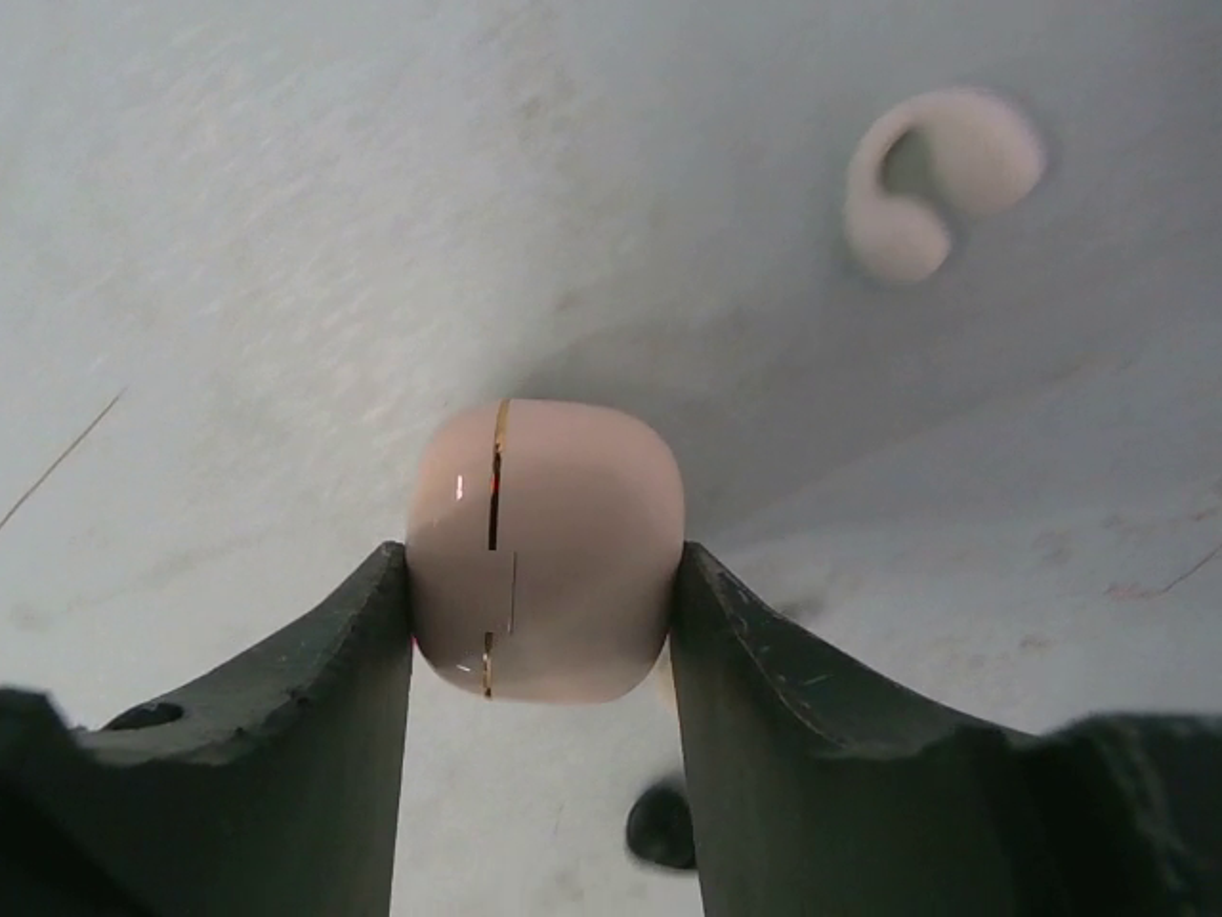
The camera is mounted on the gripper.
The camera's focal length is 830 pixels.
Prompt: In this picture, how far from the camera is the pink charging case at pixel 543,547? No need to be exact. Tell me briefly.
Response: About 5 inches from the camera.

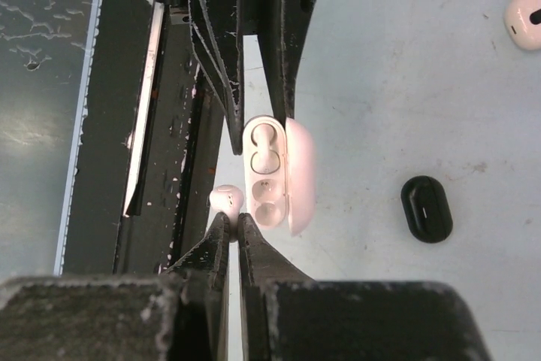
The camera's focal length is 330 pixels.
Prompt: In this picture, how far from the camera is the empty socket at pixel 267,199? No need to be exact. Tell me briefly.
Response: About 7 inches from the camera.

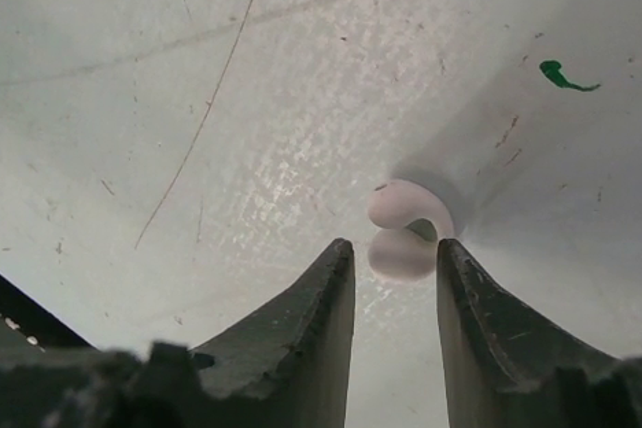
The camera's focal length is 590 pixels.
Prompt: In this picture, how far from the camera is the pink earbud at pixel 409,207? No need to be exact. Tell me briefly.
Response: About 6 inches from the camera.

